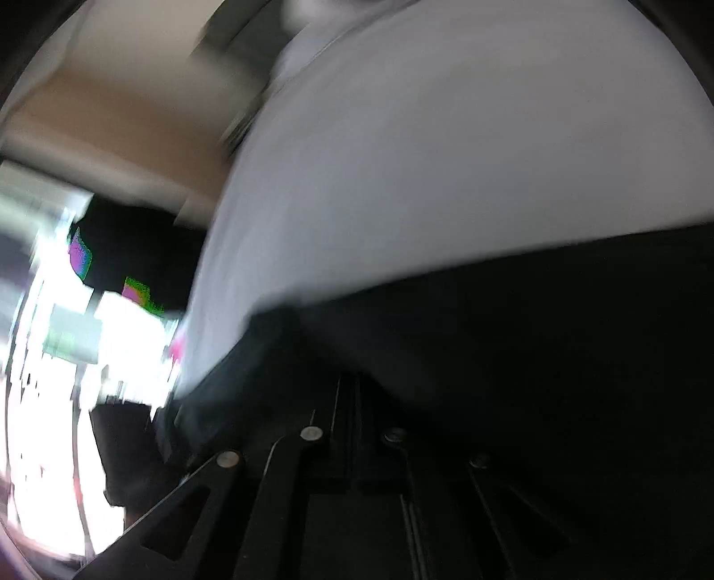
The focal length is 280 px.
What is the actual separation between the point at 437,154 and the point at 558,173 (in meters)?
0.087

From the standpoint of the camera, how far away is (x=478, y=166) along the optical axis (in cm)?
13.7

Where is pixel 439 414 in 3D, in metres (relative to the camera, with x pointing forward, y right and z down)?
(0.107, 0.035, 0.045)

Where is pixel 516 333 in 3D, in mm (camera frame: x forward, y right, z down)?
(98, 66, 11)

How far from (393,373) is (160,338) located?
10.483 feet

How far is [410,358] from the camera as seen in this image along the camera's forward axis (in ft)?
0.415

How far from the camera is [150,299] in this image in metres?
0.918

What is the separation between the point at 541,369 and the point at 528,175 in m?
0.100

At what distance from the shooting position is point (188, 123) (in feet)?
5.139

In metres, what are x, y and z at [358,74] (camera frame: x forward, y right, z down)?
(0.317, 0.003, -0.369)

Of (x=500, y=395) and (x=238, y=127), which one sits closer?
(x=500, y=395)

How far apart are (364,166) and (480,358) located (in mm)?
187

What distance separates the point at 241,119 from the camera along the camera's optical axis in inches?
59.10

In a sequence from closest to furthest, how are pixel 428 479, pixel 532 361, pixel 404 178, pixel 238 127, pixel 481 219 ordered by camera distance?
pixel 428 479 → pixel 532 361 → pixel 481 219 → pixel 404 178 → pixel 238 127

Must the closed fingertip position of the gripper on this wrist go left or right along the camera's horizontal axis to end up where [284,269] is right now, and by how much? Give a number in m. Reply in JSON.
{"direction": "left", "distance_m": 0.069}

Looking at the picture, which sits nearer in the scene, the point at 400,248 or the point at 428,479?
the point at 428,479

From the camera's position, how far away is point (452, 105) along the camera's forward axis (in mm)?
164

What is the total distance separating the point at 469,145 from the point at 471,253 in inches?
3.24

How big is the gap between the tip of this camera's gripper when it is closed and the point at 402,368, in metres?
0.022

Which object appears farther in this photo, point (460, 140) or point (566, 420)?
point (460, 140)

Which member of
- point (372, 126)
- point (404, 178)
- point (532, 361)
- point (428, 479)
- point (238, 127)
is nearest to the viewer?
point (428, 479)

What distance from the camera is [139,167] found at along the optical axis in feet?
4.013

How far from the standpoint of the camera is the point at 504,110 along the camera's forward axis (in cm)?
13.0

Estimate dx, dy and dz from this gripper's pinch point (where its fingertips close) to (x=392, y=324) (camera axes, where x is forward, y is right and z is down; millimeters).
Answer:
(12, 18, -28)

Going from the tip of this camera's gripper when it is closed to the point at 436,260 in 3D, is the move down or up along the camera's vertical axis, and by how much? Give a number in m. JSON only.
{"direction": "up", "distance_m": 0.062}

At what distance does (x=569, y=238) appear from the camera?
0.093 metres

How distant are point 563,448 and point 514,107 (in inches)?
7.79
